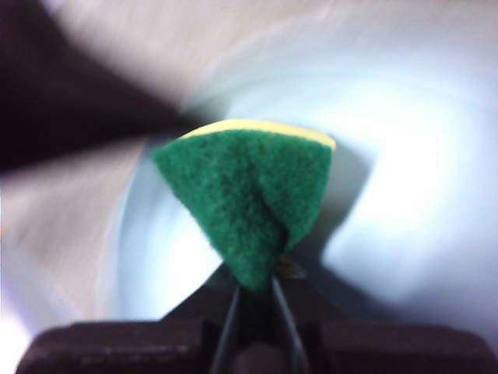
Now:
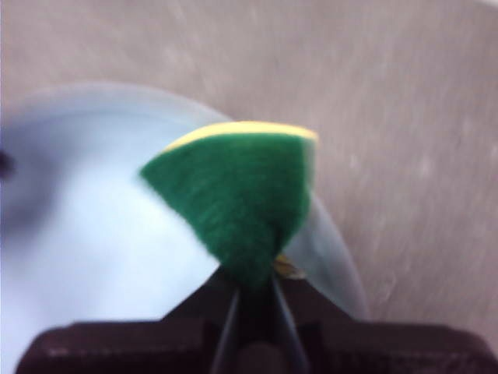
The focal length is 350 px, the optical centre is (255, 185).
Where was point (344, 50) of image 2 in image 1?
out of view
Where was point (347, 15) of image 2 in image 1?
out of view
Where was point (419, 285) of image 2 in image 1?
out of view
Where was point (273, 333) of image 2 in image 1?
on the gripper
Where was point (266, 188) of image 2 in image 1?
moved
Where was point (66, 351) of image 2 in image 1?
on the gripper
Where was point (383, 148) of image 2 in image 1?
out of view
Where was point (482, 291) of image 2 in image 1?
out of view
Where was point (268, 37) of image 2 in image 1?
out of view
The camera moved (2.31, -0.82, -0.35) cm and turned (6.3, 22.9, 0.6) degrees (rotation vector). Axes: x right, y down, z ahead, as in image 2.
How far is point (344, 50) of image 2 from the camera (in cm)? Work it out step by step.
Match in image 1: out of view, so can't triangulate
Depth ≈ 44.0 cm
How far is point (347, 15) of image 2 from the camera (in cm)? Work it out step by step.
Match in image 1: out of view, so can't triangulate
Depth ≈ 47.2 cm
